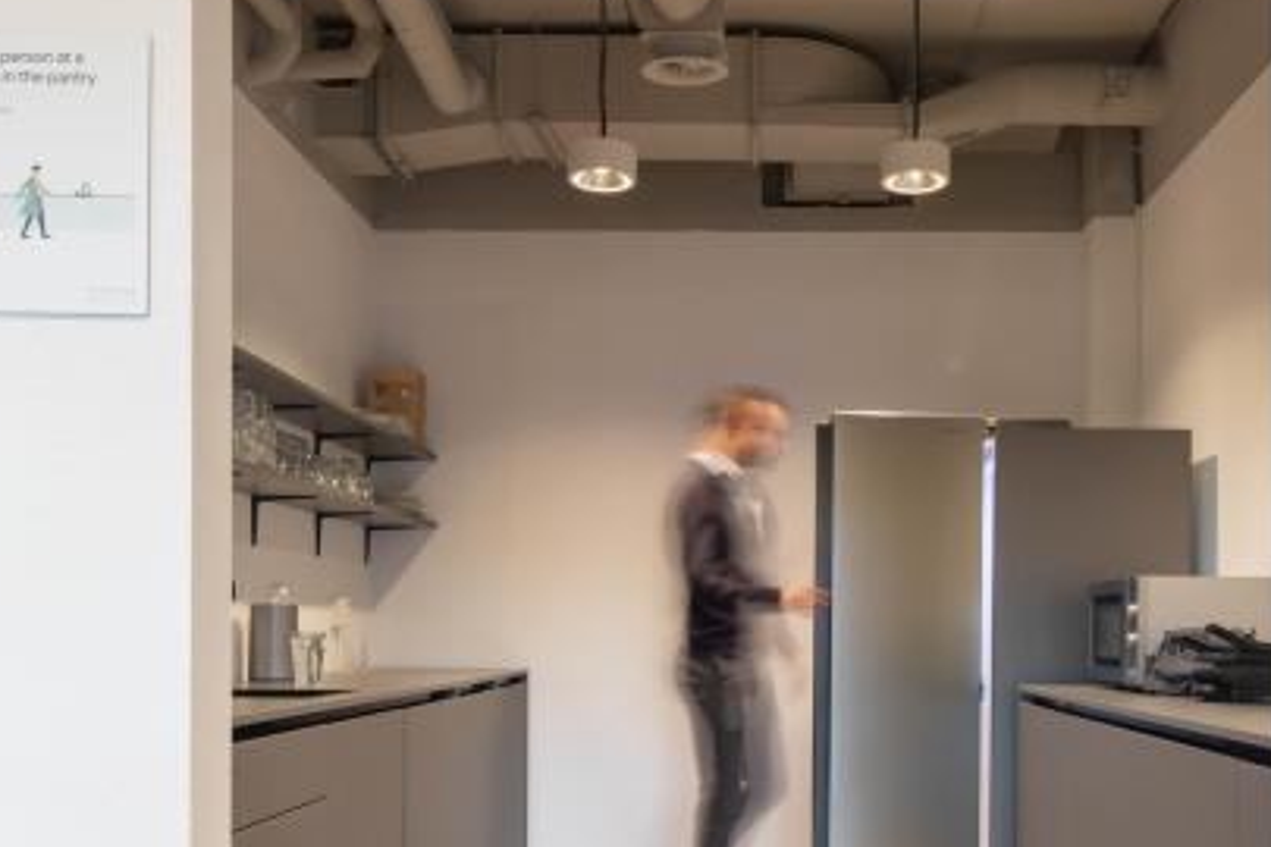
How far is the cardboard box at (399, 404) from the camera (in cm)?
478.5
